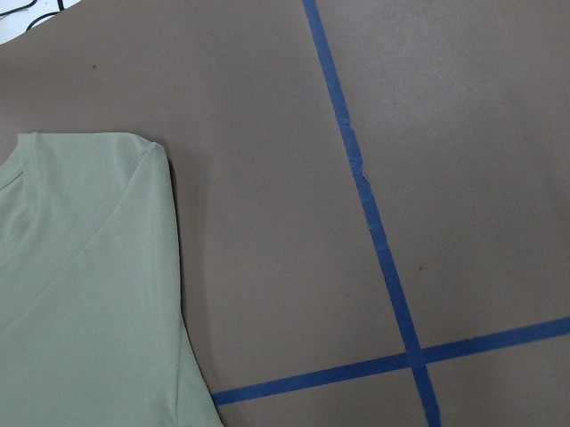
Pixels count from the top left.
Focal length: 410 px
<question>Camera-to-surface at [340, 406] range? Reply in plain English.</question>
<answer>The depth is 11.5 inches.</answer>
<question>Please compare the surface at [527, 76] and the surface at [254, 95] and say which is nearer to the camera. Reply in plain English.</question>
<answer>the surface at [527, 76]</answer>
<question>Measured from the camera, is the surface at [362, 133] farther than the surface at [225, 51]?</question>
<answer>Nope</answer>
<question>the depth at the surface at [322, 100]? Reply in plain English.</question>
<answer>12.9 inches from the camera.</answer>
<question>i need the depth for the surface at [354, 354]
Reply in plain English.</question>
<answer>11.6 inches, roughly.</answer>
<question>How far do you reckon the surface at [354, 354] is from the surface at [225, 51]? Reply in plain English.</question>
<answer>Close to 10.7 inches.</answer>
